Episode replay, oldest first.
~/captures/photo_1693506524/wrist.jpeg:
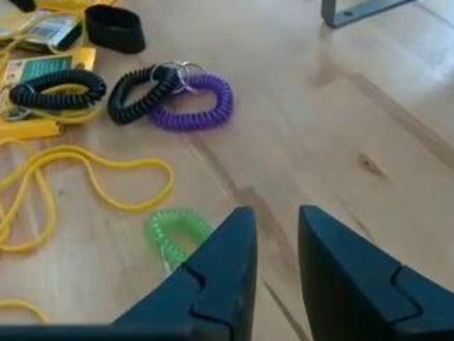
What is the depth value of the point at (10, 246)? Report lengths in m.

About 0.229 m.

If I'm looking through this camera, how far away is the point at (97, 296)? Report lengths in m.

About 0.211 m.

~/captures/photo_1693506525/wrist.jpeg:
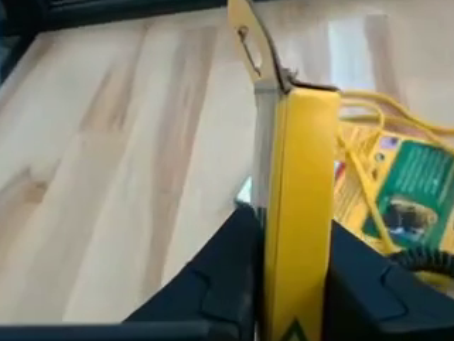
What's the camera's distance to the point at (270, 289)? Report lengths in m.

About 0.077 m.

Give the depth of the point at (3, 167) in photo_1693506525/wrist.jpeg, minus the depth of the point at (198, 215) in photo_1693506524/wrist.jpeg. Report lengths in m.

0.078 m.

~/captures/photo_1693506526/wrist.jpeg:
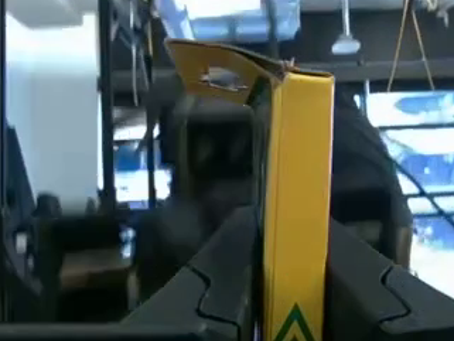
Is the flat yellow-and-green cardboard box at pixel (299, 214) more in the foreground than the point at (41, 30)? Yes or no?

Yes.

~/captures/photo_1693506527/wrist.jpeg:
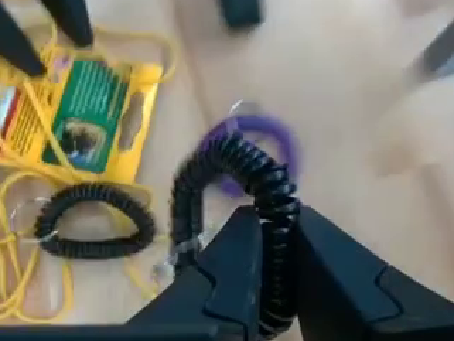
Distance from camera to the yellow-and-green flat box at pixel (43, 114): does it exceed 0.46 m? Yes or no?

No.

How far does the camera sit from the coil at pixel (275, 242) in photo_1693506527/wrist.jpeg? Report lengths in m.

About 0.097 m.

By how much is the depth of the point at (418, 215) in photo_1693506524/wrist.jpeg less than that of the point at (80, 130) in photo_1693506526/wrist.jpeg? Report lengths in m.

3.179 m.

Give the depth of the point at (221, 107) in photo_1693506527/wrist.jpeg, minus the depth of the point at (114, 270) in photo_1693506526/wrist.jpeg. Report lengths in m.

0.035 m.

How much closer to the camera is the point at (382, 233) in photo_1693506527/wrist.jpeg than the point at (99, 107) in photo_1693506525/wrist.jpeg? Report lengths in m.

0.091 m.

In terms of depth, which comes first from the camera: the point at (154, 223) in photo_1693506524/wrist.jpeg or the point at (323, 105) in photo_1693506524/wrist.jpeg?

The point at (154, 223) in photo_1693506524/wrist.jpeg.

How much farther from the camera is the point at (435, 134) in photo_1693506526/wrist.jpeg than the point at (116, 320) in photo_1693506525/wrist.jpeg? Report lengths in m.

4.113 m.

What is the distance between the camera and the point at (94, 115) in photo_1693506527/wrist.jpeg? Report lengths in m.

About 0.244 m.

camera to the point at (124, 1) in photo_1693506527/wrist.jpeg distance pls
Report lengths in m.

About 0.276 m.

